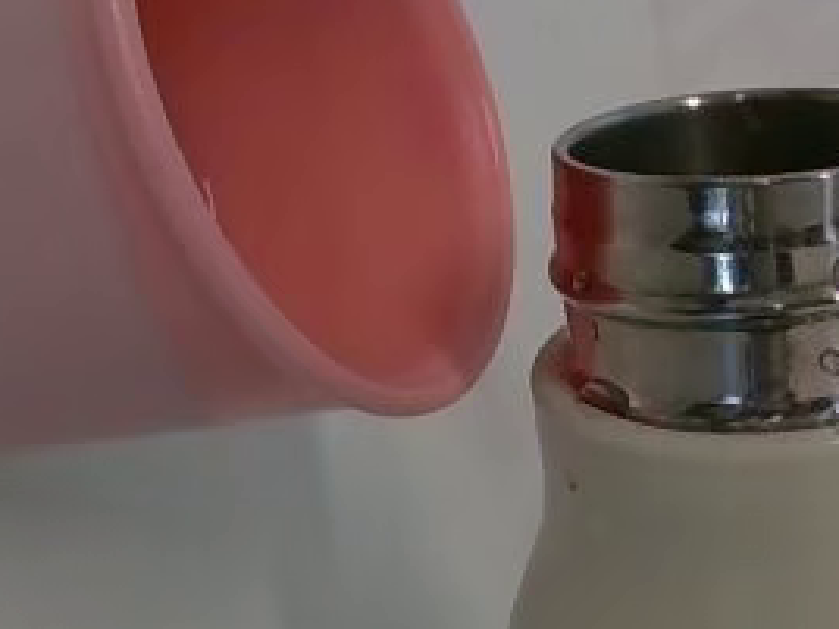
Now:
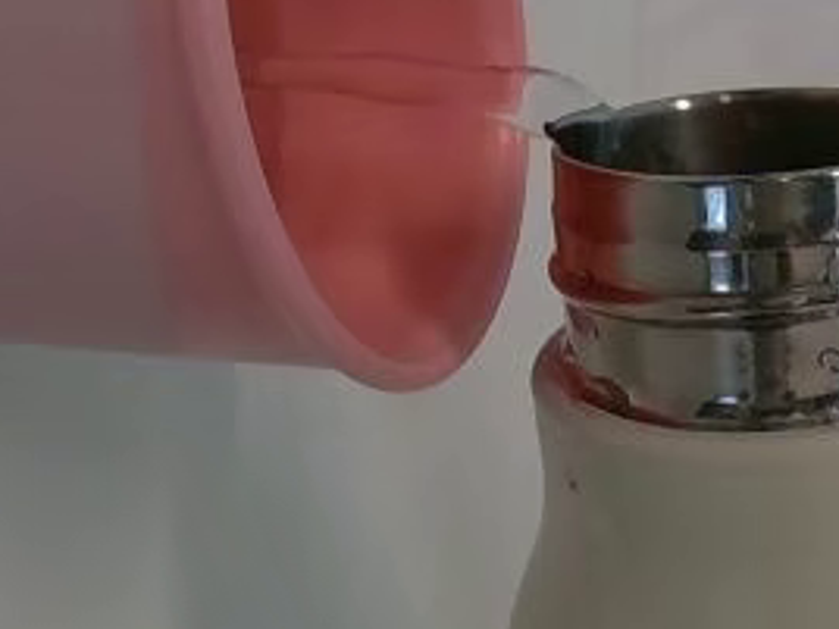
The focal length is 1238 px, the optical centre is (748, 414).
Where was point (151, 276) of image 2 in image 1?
[154, 350]
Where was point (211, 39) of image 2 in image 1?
[147, 124]
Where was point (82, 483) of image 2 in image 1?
[193, 570]
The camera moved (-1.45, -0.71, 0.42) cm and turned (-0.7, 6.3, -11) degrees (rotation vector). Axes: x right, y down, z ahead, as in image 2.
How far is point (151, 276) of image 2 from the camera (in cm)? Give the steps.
Same point in image 1: (154, 350)
Lens distortion: small
With the camera's turn undone = (154, 350) rotated by (0.7, -6.3, 11) degrees = (3, 198)
Disparity in x = 3 - 151 = -148 px
Pixels from centre = 3 - 748 = -745 px
Depth = (focal length * move right - pixels from centre * move ahead) / disparity = (1238 * (-1.45) - (-745) * 0.42) / (-148) = (-1795.1 - (-312.9)) / (-148) = -1482.2 / (-148) = 10.0 cm
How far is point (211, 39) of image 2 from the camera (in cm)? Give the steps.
Same point in image 1: (147, 124)
Lens distortion: small
With the camera's turn undone = (147, 124) rotated by (0.7, -6.3, 11) degrees = (41, -40)
Disparity in x = 41 - 211 = -170 px
Pixels from centre = 41 - 748 = -707 px
Depth = (focal length * move right - pixels from centre * move ahead) / disparity = (1238 * (-1.45) - (-707) * 0.42) / (-170) = (-1795.1 - (-296.94)) / (-170) = -1498.16 / (-170) = 8.8 cm
